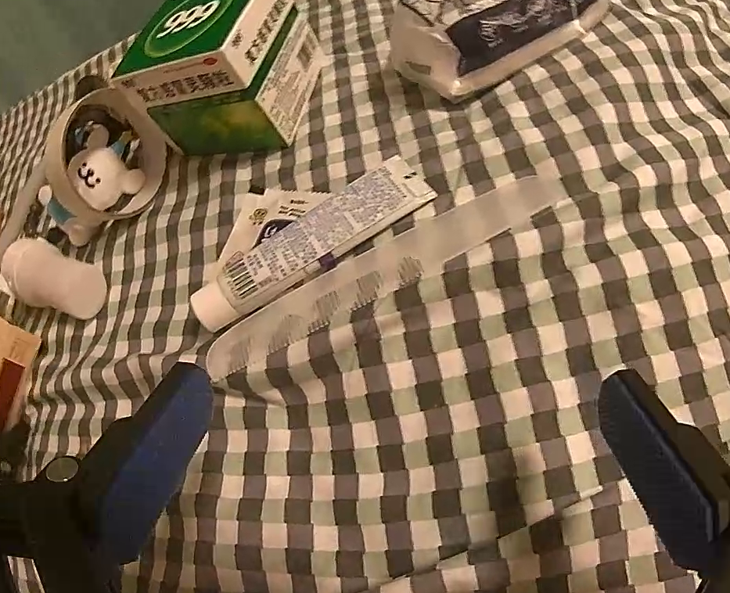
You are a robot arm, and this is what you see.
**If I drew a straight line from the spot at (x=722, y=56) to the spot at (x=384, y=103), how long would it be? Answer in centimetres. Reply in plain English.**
The distance from the spot at (x=722, y=56) to the spot at (x=384, y=103) is 19.1 centimetres.

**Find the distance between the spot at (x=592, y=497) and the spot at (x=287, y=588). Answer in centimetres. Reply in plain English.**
In the real scene, the spot at (x=592, y=497) and the spot at (x=287, y=588) are separated by 10.7 centimetres, point to point.

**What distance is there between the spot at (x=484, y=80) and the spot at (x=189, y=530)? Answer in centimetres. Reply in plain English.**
Measured in 3D, the distance from the spot at (x=484, y=80) to the spot at (x=189, y=530) is 24.0 centimetres.

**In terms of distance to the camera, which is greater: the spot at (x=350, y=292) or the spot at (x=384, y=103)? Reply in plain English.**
Of the spot at (x=350, y=292) and the spot at (x=384, y=103), the one sitting further away is the spot at (x=384, y=103).

